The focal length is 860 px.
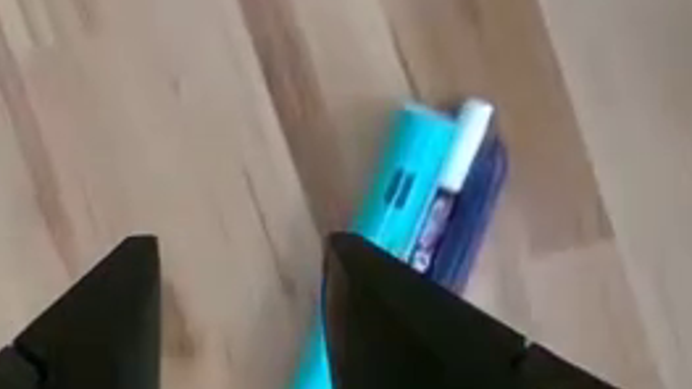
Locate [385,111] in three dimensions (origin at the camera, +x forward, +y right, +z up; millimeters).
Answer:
(285, 12, 27)

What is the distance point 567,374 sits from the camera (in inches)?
2.96

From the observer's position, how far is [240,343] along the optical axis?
31.2cm

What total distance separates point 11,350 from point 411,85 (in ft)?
0.727

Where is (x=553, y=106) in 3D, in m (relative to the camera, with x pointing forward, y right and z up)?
(0.277, 0.062, 0.028)

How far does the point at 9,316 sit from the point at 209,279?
0.087 m

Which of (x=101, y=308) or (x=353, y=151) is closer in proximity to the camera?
(x=101, y=308)

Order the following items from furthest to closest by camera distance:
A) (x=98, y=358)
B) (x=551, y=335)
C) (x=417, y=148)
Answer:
(x=551, y=335)
(x=417, y=148)
(x=98, y=358)

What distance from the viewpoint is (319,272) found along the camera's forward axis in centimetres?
30.1

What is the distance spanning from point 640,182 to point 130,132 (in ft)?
0.544

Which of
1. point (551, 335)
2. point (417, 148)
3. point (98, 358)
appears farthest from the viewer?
point (551, 335)

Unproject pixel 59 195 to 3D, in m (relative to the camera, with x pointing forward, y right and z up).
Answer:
(0.309, -0.108, -0.001)

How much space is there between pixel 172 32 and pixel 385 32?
2.86 inches

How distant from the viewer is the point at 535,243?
0.288 m

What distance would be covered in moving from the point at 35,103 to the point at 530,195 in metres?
0.175

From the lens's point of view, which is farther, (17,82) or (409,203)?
(17,82)

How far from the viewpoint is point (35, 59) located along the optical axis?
0.978 ft

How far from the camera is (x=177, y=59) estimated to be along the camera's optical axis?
290mm

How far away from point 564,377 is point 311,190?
223mm

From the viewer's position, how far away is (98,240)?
1.021 ft

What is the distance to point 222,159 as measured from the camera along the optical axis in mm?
296

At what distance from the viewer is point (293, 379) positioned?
0.308 m

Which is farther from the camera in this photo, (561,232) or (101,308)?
(561,232)
